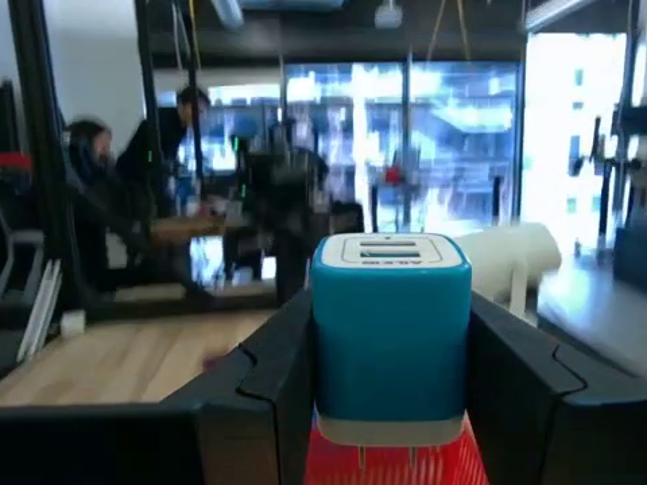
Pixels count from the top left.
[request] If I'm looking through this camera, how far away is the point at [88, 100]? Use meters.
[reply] 3.549m
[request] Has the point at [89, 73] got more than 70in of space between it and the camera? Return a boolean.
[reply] True
